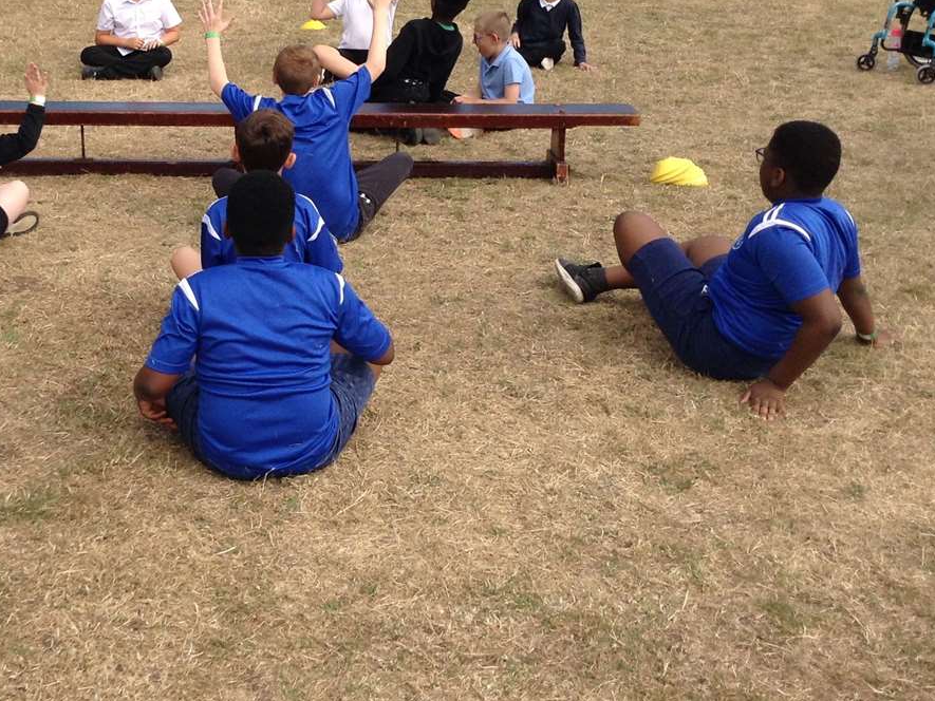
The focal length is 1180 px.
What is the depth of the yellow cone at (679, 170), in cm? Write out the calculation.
Endpoints: (651, 172), (708, 179)
True size ≈ 37.1 cm
Size in pixels = √((708 - 651)² + (179 - 172)²) = 57 px
Distance = focal length · true size / size in pixels = 1180 · 37.1 / 57 = 768.0 cm
